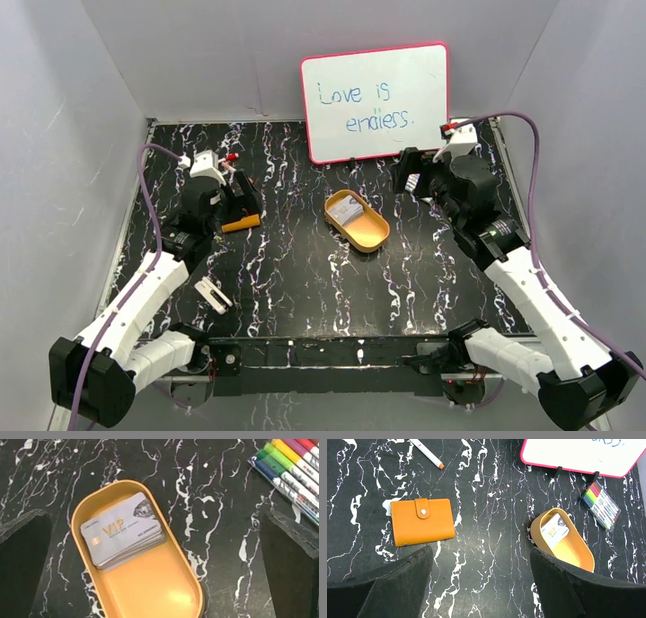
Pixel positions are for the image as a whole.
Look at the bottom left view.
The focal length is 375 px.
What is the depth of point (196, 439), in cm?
50.9
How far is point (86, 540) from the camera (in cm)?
43.9
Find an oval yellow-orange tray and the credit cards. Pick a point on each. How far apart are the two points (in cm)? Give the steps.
Oval yellow-orange tray: pixel (151, 608), depth: about 41.6 cm
Credit cards: pixel (122, 531), depth: about 43.7 cm
Difference in the image plane: about 9.1 cm
Depth difference = 43.7 - 41.6 = 2.1 cm
Straight-line distance = sqrt(difference in the image plane^2 + depth difference^2) = sqrt(9.1^2 + 2.1^2) = 9.3 cm
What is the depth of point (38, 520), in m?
0.14
